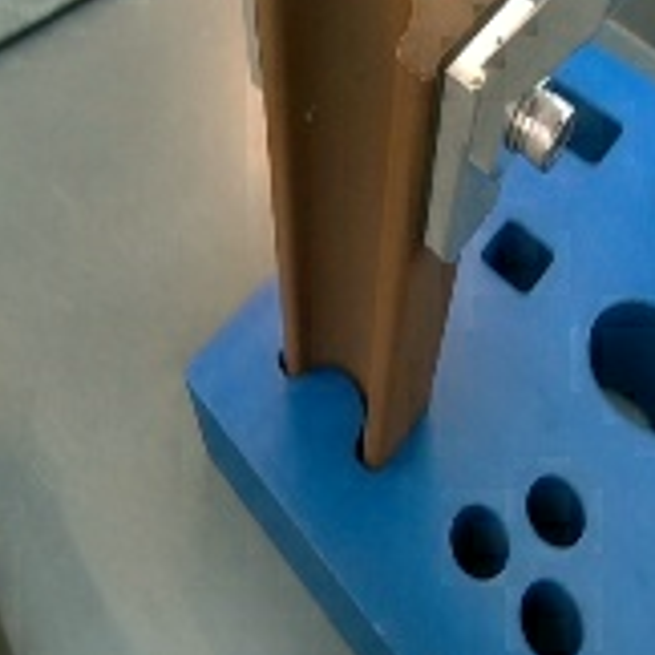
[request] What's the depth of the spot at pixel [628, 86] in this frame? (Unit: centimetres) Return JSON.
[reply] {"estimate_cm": 28.4}
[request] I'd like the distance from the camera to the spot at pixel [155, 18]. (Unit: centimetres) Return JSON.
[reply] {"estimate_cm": 40.0}
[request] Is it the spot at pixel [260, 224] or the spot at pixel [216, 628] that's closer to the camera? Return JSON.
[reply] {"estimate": "spot at pixel [216, 628]"}
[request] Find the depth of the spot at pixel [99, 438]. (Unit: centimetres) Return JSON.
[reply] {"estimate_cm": 27.2}
